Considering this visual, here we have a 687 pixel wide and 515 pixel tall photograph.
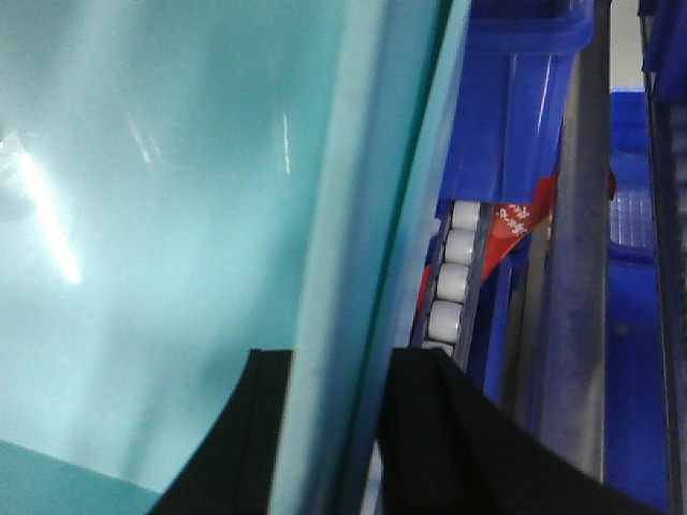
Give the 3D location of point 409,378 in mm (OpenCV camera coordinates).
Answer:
(12, 25, 97)

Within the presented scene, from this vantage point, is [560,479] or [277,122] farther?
[277,122]

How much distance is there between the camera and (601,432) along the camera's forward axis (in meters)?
0.32

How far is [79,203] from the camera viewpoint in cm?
21.7

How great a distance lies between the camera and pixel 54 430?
0.22 m

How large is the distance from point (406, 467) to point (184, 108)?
0.17 meters

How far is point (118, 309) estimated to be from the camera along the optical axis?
0.686 feet

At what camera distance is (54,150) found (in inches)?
8.77

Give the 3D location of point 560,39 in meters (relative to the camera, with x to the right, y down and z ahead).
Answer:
(0.130, -0.121, 0.320)

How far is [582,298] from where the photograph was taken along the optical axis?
1.201 feet

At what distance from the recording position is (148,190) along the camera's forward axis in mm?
208

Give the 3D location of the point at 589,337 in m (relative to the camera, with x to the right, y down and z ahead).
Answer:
(0.161, 0.064, 0.350)

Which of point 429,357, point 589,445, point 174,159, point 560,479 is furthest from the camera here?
point 589,445

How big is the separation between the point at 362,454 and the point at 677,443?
333 mm

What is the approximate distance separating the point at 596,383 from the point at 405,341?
10.80 inches

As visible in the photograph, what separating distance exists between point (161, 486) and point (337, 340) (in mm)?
169

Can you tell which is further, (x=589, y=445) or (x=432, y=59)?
(x=589, y=445)

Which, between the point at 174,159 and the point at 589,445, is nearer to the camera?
the point at 174,159

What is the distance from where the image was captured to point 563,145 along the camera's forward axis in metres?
0.46

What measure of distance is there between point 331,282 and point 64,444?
0.629 ft

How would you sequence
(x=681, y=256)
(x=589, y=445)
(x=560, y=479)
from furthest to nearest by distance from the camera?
(x=681, y=256)
(x=589, y=445)
(x=560, y=479)

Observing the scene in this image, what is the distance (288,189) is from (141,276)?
66mm

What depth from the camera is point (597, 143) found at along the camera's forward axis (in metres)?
0.46
